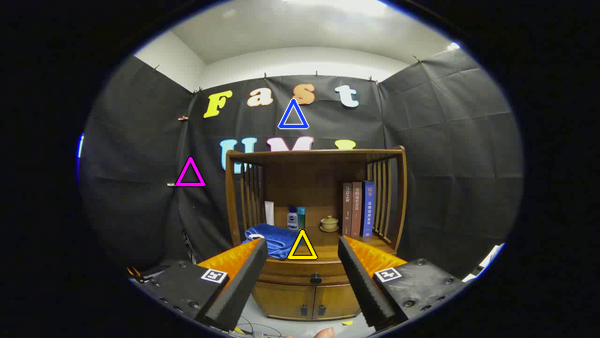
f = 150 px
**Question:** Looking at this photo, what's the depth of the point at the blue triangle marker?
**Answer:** Looking through the camera, the point at the blue triangle marker is about 1.198m away.

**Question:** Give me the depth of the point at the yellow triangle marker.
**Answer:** Along the camera's viewing axis, the point at the yellow triangle marker is 0.549m out.

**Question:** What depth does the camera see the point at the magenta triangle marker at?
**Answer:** Judging by eye, the point at the magenta triangle marker is 1.093m from the camera.

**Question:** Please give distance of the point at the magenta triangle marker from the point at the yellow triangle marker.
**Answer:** The estimated distance from the point at the yellow triangle marker to the point at the magenta triangle marker is 1.186m.

